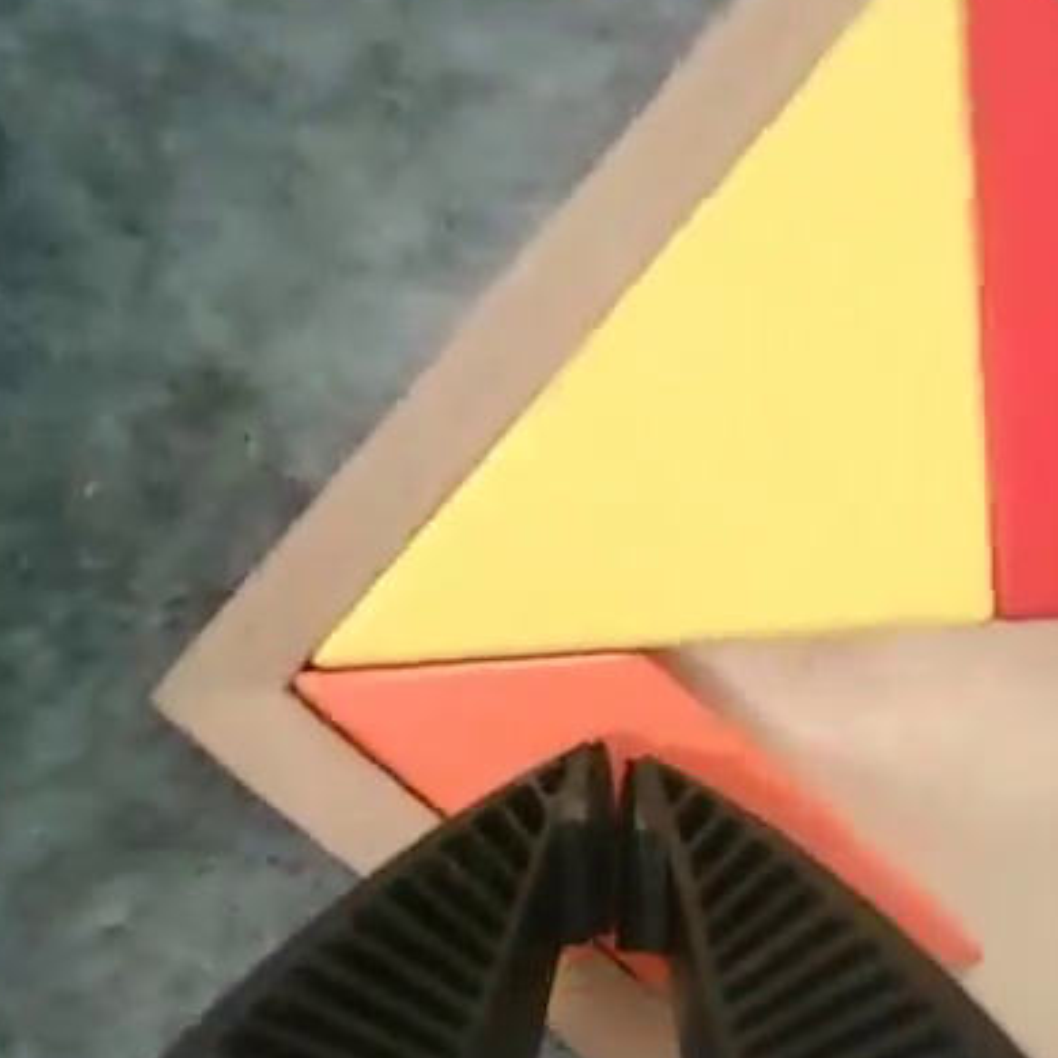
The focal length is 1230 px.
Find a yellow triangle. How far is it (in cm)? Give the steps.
Location: (749, 461)
Edge pixels: (627, 295), (991, 605)
Size in the image = √((991 − 627)² + (605 − 295)²) = 478 px
Real size ≈ 5.0 cm
Distance = focal length × real size ÷ size in the image = 1230 × 5.0 ÷ 478 = 12.9 cm
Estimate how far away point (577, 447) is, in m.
0.128
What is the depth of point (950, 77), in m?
0.126
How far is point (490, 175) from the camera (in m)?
0.132
